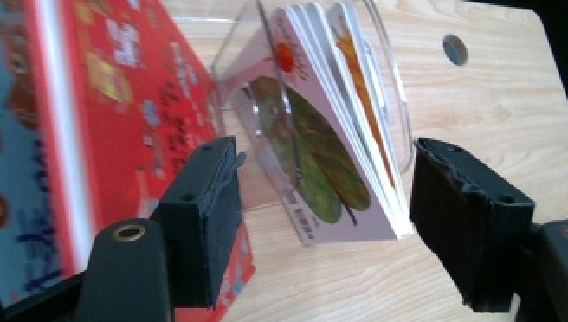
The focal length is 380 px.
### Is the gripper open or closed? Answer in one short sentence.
The gripper is open.

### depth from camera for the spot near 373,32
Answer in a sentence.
The spot near 373,32 sits about 10.8 inches away.

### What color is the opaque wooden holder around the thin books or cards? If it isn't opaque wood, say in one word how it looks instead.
Transparent

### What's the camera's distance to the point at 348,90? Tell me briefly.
Looks like 10.3 inches.

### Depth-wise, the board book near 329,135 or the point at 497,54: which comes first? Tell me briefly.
Should be the board book near 329,135.

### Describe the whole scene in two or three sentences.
Two black gripper fingers reach in from the bottom of the view over a light wood-grain surface. Between and beyond them, thin books or cards with a green leaf picture stand in a clear plastic holder. A red item with colorful printing stands on the left, and there is a round hole in the surface at the upper right.

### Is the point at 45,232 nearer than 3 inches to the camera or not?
no

